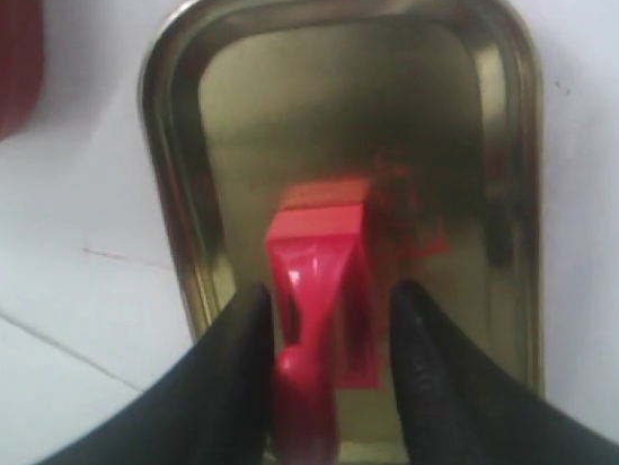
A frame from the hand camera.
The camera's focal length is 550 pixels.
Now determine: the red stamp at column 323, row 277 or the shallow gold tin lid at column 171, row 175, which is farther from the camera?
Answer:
the shallow gold tin lid
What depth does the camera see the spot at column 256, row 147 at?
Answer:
13.0cm
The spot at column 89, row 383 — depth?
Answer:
17.0cm
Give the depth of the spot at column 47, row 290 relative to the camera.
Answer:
15.8cm
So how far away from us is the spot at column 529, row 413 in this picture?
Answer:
7.1cm
